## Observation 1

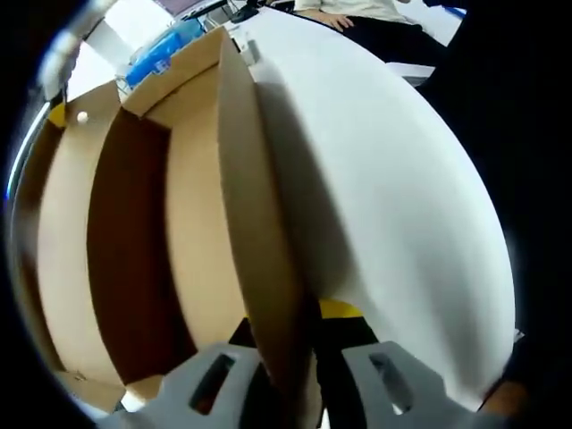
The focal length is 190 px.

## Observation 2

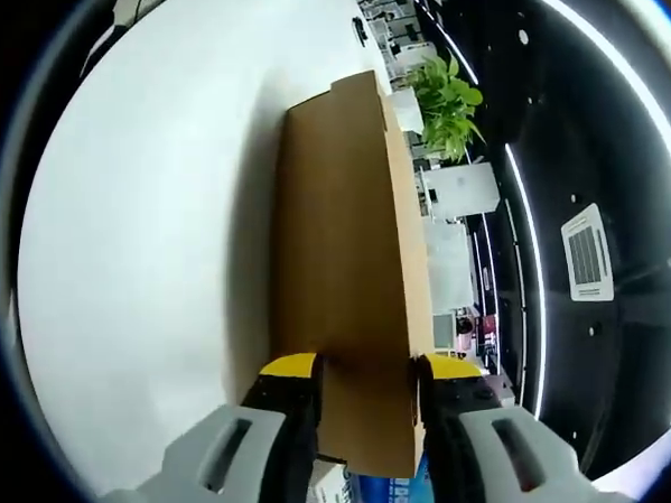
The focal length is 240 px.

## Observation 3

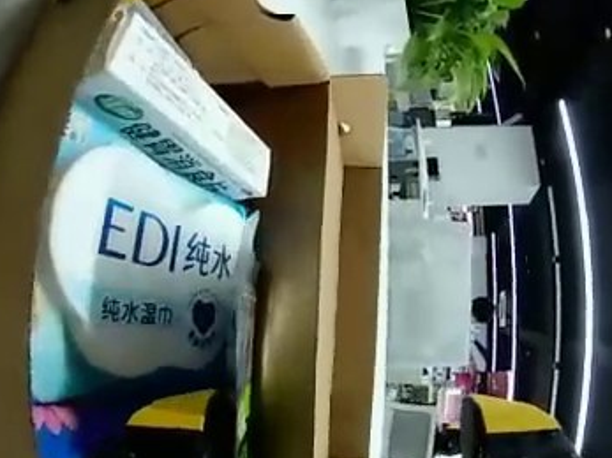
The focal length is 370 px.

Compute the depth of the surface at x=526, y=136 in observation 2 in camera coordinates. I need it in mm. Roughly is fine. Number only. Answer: 2528
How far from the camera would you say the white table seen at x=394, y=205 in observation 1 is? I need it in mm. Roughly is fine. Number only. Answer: 126
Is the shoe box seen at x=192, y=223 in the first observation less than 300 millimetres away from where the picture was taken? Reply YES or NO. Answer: YES
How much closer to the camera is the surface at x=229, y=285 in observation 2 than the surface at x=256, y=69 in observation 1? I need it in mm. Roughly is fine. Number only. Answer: 61
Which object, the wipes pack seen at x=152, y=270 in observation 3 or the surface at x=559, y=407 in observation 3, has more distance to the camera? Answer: surface at x=559, y=407 in observation 3
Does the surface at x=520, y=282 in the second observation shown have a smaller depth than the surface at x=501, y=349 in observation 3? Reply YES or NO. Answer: YES
